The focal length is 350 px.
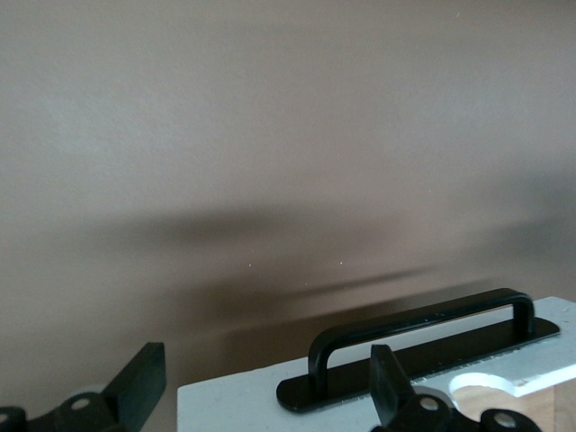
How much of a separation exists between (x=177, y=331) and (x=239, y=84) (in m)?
0.230

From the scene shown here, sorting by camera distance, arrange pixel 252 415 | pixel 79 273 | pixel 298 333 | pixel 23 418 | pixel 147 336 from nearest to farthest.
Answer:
pixel 23 418 < pixel 252 415 < pixel 79 273 < pixel 147 336 < pixel 298 333

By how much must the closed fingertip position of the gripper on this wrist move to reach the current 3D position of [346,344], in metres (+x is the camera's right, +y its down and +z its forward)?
(0.044, 0.013, 0.045)

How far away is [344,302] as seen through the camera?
1.223 ft

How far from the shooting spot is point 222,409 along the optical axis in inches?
8.05

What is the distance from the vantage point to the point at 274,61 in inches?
12.20

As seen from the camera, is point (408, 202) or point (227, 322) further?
point (408, 202)

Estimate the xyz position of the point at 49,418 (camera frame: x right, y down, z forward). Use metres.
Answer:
(-0.073, 0.060, 0.105)

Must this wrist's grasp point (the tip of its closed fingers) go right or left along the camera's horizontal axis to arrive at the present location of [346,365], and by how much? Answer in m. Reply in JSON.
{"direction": "right", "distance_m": 0.046}

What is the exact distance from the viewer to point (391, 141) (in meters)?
0.361

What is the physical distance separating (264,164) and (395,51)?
17.6 cm

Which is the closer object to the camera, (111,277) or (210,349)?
(111,277)

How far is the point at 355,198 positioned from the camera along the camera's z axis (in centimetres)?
35.8

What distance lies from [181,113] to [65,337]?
211mm

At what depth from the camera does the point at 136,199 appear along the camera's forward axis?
0.291m

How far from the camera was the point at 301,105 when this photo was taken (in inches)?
12.76

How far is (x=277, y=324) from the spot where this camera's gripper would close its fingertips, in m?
0.192

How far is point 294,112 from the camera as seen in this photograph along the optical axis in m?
0.323

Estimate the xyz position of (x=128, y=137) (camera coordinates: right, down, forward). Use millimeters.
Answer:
(-132, -67, 282)

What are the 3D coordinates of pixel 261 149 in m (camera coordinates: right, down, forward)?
(-0.027, -0.064, 0.319)

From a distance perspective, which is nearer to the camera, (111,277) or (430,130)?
(111,277)

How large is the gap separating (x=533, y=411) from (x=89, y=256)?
387 mm

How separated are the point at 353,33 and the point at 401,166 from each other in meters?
0.140

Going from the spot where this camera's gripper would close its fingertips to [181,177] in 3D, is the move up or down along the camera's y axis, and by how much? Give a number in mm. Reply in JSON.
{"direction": "up", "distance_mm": 99}

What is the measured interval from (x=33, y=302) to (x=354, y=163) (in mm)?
306

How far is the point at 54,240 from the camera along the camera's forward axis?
0.276 m

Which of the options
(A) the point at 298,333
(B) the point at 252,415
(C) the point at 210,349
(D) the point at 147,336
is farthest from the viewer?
(A) the point at 298,333
